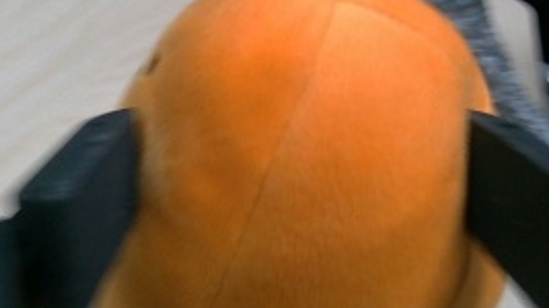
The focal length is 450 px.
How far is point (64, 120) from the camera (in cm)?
23.3
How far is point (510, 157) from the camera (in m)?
0.077
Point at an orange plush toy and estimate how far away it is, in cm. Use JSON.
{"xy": [301, 251], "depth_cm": 7.5}
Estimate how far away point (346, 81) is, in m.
0.077
